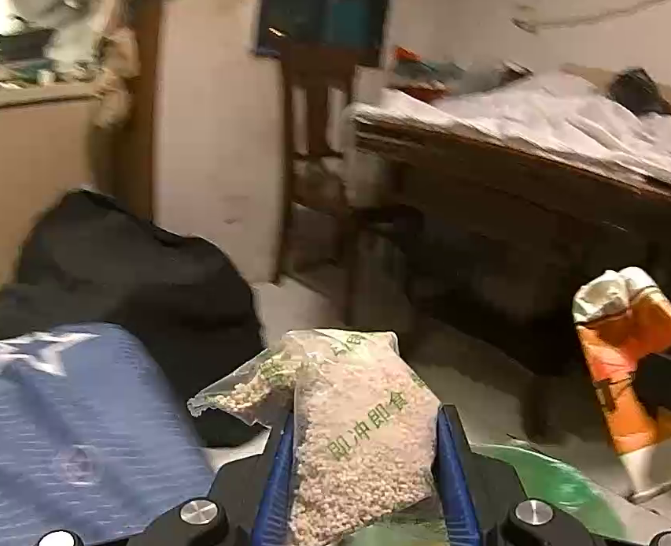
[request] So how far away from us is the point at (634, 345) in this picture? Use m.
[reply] Approximately 0.18 meters
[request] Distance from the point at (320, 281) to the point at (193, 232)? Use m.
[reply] Approximately 0.59 meters
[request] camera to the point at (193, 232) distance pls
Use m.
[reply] Approximately 1.68 meters
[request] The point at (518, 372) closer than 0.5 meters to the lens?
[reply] No
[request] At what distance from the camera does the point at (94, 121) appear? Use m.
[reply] Approximately 1.47 meters
